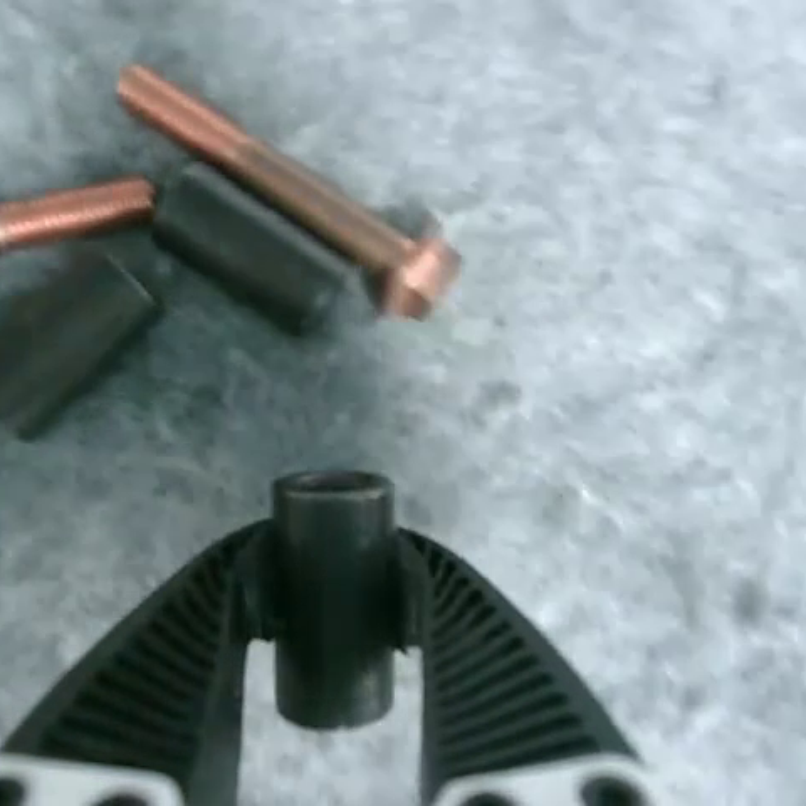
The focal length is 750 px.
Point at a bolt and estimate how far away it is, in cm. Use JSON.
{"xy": [418, 269], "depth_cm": 13.9}
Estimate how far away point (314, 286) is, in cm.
13.7
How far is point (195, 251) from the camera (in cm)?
13.8
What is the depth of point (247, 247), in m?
0.137
